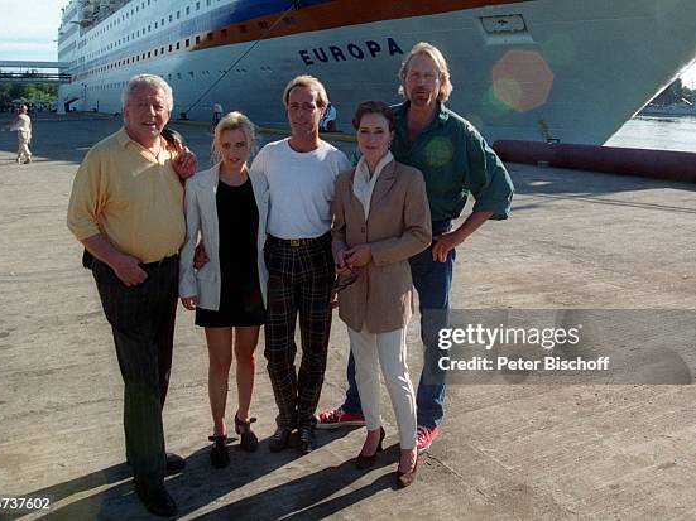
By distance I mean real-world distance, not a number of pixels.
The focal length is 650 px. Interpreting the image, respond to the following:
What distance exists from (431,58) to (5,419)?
102 inches

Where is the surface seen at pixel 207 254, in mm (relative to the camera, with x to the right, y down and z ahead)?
(-581, -26, 2718)

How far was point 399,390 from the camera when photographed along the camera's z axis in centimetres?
269

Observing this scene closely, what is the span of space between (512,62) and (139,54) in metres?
28.1

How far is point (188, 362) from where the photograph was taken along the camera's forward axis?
12.7ft

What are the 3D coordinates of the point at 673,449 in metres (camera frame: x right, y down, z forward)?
(1.42, 0.83, 2.85)

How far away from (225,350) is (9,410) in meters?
1.26

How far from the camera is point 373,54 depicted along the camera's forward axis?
15574 mm

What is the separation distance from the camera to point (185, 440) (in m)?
3.02

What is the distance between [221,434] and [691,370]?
2.61 metres

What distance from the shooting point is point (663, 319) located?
14.5ft

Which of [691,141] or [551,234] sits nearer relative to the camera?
[551,234]

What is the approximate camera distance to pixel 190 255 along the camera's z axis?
269 cm

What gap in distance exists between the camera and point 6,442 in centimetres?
295

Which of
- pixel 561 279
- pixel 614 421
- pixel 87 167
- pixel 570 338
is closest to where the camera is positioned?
pixel 87 167

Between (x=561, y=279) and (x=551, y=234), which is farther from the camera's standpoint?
(x=551, y=234)

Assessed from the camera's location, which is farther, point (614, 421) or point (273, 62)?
point (273, 62)

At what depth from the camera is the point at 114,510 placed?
8.14 feet

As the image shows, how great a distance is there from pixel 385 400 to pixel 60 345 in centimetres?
213

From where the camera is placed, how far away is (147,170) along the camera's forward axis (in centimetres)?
250

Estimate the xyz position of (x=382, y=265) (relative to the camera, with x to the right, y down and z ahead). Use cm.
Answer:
(14, 2, 263)

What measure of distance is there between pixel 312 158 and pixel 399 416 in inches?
45.3

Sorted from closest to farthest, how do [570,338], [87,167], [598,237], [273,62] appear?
[87,167]
[570,338]
[598,237]
[273,62]
